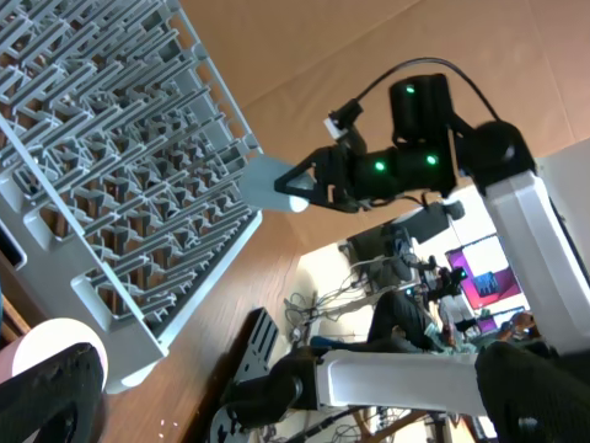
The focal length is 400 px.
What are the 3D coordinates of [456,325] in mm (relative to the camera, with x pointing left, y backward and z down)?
(-937, -2315, 603)

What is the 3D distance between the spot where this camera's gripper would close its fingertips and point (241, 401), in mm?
498

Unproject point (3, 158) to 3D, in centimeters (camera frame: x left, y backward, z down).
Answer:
(25.6, -34.5, -5.6)

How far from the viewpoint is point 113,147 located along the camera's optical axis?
1.820 ft

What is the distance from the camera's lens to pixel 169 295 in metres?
0.54

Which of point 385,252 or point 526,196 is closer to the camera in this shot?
point 526,196

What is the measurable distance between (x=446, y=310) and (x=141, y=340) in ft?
7.23

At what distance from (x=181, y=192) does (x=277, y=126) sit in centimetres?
38.0

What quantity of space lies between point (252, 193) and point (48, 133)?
253 millimetres

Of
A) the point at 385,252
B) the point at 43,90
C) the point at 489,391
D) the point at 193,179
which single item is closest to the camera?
the point at 489,391

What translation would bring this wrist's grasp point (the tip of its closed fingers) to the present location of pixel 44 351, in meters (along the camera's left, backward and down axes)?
(0.188, -0.204, 0.065)

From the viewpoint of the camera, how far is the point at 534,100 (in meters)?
0.81

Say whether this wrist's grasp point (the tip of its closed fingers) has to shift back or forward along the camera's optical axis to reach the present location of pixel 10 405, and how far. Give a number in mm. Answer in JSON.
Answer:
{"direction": "back", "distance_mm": 30}

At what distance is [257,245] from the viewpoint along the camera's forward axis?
84.5cm

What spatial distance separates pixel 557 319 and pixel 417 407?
0.18 meters

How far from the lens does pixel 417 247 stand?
10.058ft

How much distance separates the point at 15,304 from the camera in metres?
0.37

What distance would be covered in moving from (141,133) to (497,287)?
9.182 feet

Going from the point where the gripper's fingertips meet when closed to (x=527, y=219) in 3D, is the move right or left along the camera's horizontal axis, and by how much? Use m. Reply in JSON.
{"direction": "right", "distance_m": 0.242}

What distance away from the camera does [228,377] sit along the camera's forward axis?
0.60 metres

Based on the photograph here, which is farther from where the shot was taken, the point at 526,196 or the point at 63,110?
the point at 63,110

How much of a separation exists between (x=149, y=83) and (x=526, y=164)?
1.947 feet

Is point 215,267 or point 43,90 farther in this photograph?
point 215,267

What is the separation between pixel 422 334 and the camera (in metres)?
2.06

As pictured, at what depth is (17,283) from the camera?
0.37 meters

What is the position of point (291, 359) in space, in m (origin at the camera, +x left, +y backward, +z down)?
(0.004, -0.519, 0.180)

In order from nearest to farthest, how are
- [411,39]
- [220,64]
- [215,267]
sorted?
[215,267]
[411,39]
[220,64]
